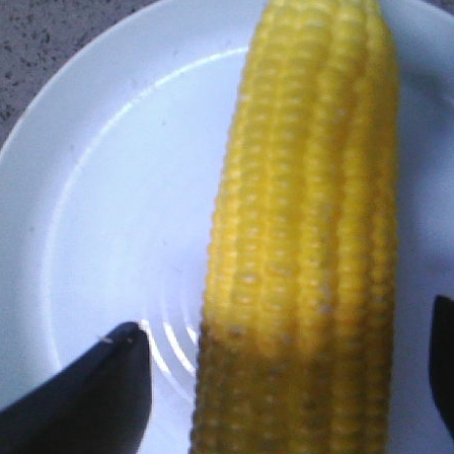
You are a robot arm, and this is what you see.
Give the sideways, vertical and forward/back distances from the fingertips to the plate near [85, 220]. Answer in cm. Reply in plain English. To get to the plate near [85, 220]: 7 cm to the left, 1 cm up and 6 cm forward.
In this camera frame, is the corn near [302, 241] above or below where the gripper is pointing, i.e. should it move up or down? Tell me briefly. Up, as the camera sees it.
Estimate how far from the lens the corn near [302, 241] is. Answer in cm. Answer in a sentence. I'd say 11 cm.
